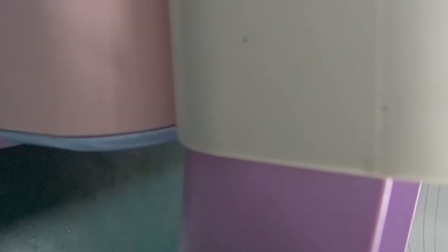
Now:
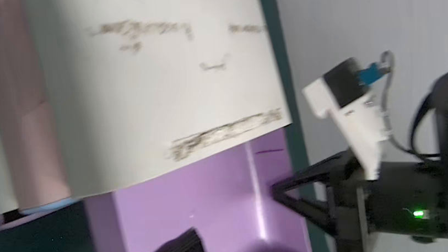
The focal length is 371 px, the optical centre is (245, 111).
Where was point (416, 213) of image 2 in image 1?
moved
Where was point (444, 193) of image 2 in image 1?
moved
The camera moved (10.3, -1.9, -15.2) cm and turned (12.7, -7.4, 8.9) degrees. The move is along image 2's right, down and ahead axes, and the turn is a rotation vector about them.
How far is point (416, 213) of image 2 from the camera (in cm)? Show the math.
In image 1: it moved, so can't triangulate
Depth: about 28.3 cm
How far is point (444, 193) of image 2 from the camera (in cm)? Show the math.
In image 1: it moved, so can't triangulate
Depth: about 27.6 cm
